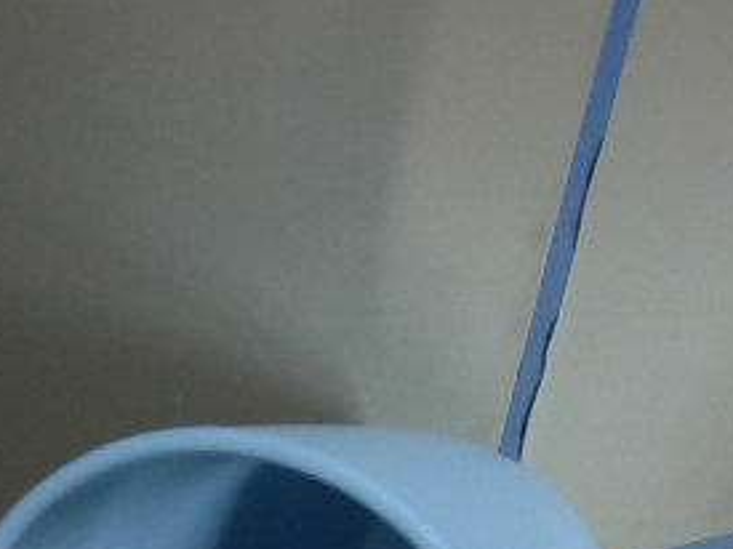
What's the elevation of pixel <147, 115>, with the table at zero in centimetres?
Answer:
0.0 cm.
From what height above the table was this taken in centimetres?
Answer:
15.3 cm.
